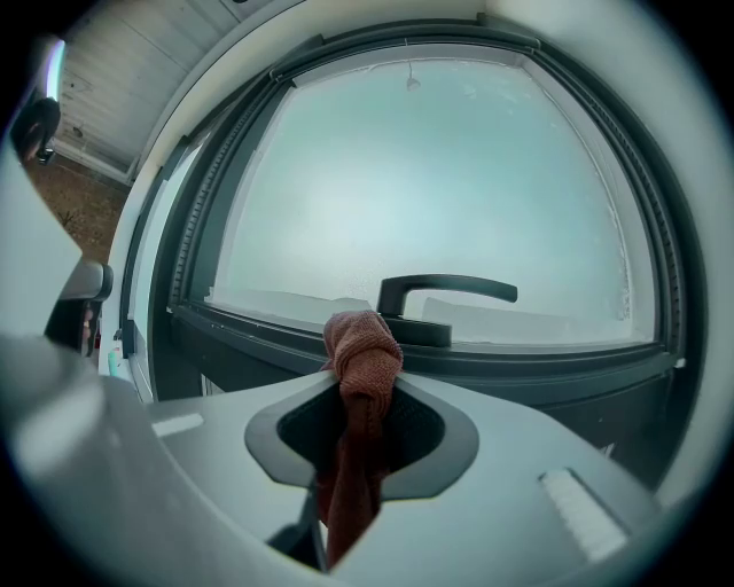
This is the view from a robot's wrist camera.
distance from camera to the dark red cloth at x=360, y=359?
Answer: Roughly 8.5 cm
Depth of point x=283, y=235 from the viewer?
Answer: Roughly 26.0 cm
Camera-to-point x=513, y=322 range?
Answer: Roughly 15.7 cm
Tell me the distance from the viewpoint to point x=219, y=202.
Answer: Roughly 28.9 cm
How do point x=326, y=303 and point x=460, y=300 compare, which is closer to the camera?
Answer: Point x=460, y=300
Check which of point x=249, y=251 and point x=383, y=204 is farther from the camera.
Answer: Point x=249, y=251
